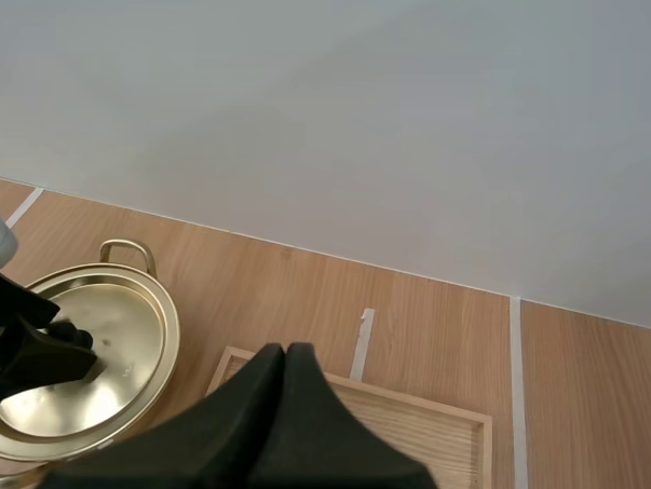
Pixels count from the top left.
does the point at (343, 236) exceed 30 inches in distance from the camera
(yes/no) no
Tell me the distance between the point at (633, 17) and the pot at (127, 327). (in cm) Just about 42.0 centimeters.
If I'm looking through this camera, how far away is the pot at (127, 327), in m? Roughly 0.367 meters from the viewpoint.
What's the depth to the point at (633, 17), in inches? Looks like 8.9 inches.
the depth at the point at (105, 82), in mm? That's 369 millimeters.
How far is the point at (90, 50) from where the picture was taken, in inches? Looks like 13.5 inches.
